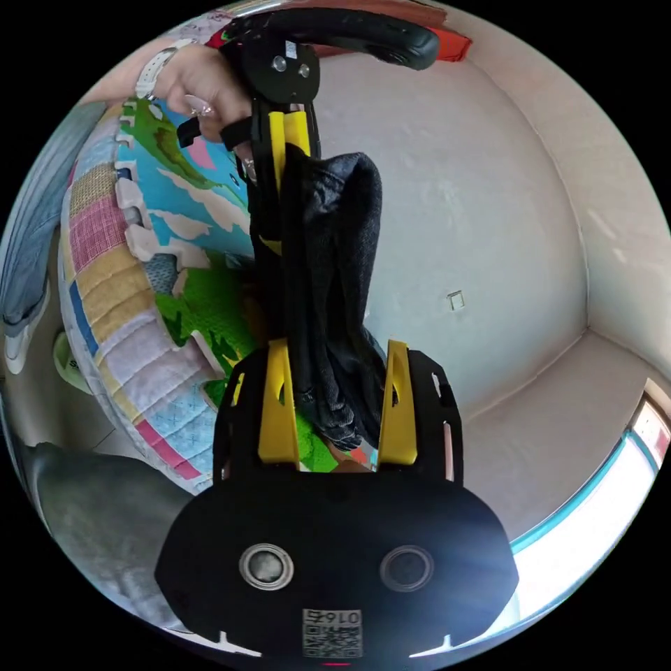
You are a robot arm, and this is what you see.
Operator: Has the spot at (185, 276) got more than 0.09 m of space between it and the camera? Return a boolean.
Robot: True
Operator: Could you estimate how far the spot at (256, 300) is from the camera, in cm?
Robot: 29.1 cm.
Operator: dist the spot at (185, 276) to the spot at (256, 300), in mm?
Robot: 128 mm.
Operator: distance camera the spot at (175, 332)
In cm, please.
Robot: 14.1 cm.
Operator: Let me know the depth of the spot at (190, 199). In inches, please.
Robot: 8.6 in.
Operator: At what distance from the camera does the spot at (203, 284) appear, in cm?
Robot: 19.0 cm.
